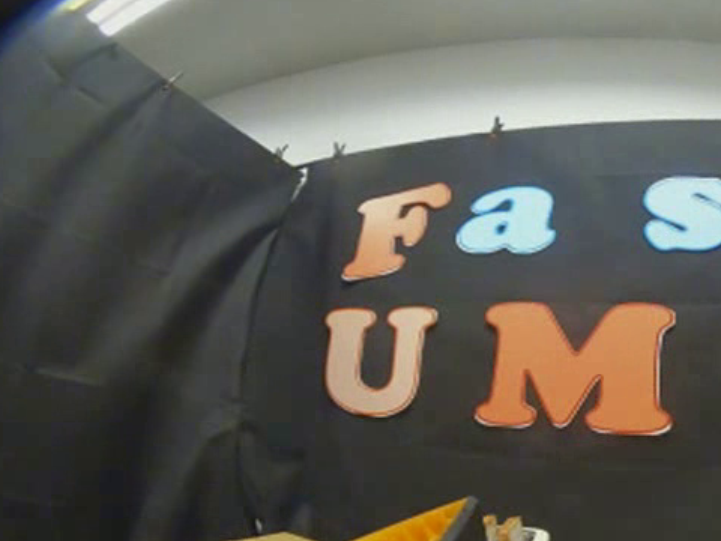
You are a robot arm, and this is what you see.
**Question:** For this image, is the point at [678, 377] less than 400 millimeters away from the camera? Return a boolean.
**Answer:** False

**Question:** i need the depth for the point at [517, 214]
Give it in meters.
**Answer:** 1.053

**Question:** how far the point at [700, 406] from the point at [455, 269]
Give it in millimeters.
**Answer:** 617

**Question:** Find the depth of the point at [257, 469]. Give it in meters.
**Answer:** 1.126

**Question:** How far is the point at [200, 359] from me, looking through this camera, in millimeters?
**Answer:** 1173

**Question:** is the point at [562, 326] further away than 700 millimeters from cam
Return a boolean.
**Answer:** True

